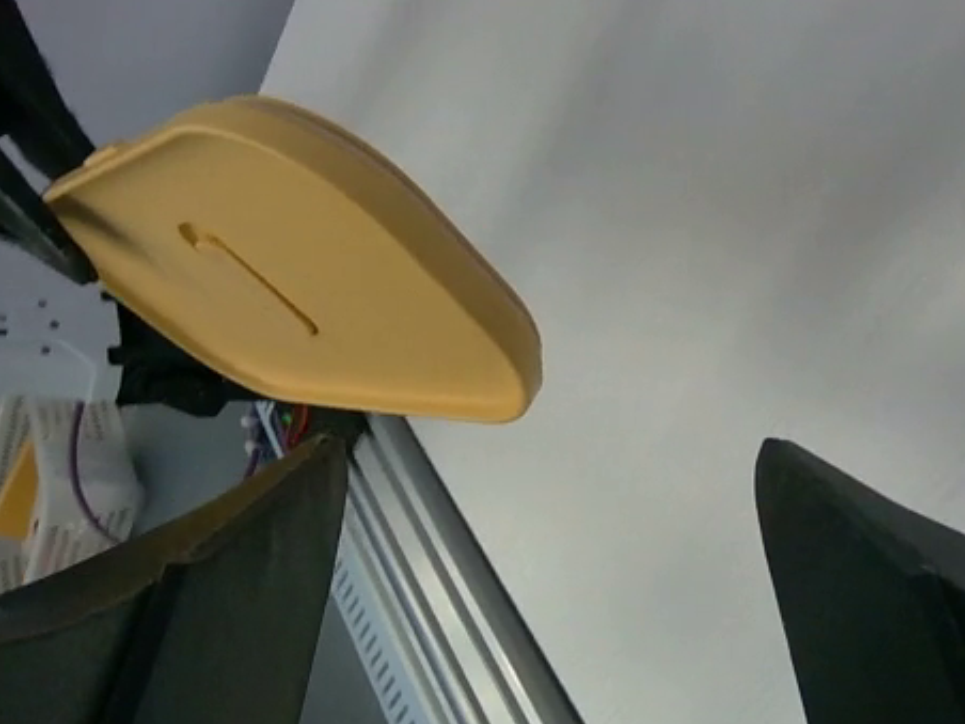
**Question:** Looking at the image, how far left or right of the fingertips is the lid at column 306, row 278?
Options: left: 60 millimetres | right: 60 millimetres
**Answer:** left: 60 millimetres

**Question:** How far ahead along the tool axis is the lid at column 306, row 278 from the TCP?
Options: 63 millimetres | 38 millimetres | 23 millimetres
**Answer:** 63 millimetres

